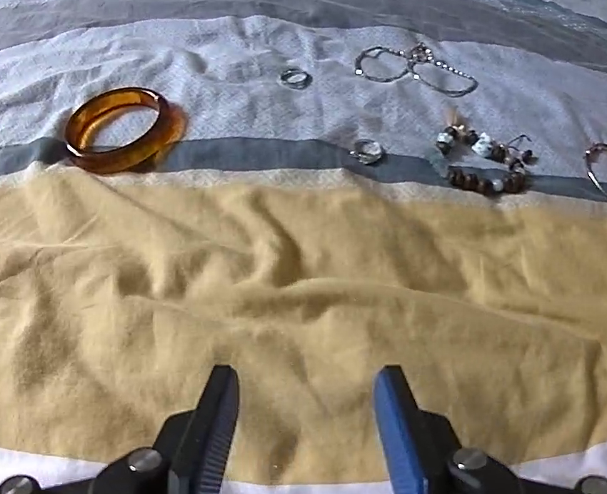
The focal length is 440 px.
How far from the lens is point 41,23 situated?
381 millimetres

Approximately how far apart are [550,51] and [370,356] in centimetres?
41.4

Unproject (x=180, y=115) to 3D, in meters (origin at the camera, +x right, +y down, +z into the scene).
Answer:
(-0.081, -0.086, 0.270)

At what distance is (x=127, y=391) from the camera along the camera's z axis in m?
0.164

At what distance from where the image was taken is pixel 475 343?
0.184 m

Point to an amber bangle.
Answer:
(123,129)

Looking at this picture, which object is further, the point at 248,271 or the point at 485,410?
the point at 248,271

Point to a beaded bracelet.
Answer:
(489, 159)

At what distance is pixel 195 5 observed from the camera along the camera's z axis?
1.268 feet

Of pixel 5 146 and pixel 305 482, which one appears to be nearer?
pixel 305 482

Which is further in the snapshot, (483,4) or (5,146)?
(483,4)

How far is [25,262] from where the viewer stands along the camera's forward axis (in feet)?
0.639

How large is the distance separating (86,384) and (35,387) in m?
0.025

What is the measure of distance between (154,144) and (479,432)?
0.769 ft

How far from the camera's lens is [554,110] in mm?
314

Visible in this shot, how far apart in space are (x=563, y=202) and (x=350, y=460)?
21.3cm

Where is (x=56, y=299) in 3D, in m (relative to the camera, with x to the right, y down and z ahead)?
(-0.118, 0.024, 0.185)

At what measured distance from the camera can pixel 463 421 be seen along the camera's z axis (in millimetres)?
163

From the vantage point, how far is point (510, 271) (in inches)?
8.70
